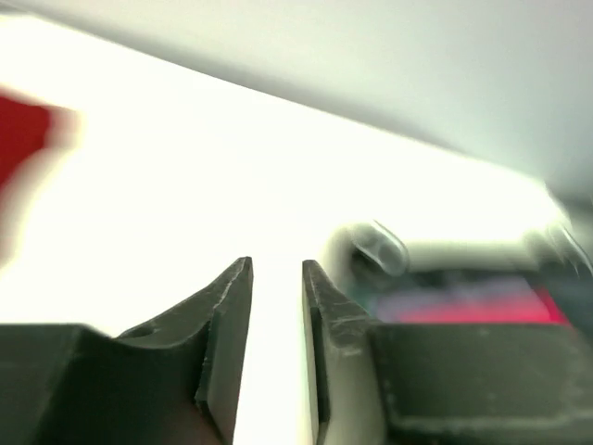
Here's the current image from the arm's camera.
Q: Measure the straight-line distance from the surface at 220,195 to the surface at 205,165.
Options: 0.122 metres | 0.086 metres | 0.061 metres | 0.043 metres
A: 0.043 metres
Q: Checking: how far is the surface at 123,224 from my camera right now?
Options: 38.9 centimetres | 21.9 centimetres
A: 38.9 centimetres
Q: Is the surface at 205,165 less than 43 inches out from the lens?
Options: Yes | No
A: Yes
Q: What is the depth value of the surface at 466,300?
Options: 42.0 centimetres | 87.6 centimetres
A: 42.0 centimetres
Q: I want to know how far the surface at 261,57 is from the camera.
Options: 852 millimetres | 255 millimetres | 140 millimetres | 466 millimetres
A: 466 millimetres
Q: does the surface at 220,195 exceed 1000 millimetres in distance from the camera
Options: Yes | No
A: No
